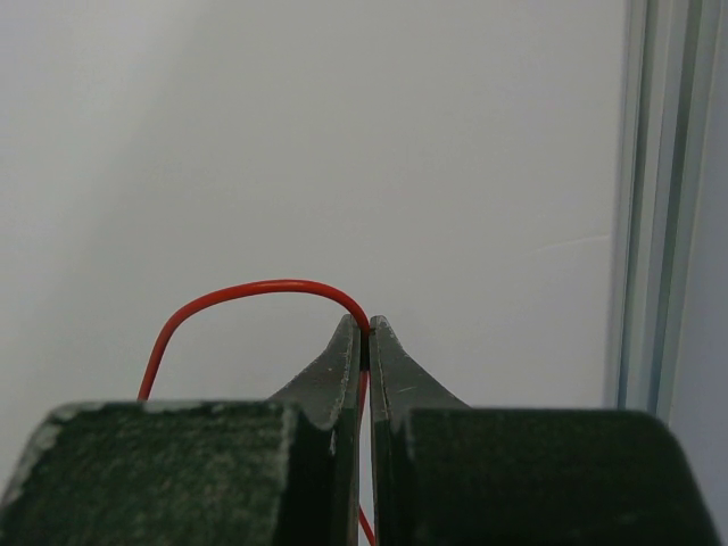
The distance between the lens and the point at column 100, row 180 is 224 millimetres.
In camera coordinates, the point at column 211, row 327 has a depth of 266 millimetres.
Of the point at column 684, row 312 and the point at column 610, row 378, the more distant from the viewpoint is the point at column 610, row 378.
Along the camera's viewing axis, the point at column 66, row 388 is 251 millimetres out.
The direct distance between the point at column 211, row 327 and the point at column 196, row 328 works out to 8 millimetres.
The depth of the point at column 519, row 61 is 252 millimetres.
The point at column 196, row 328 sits 264 millimetres from the camera.
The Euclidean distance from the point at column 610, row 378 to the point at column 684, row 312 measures 76 millimetres.
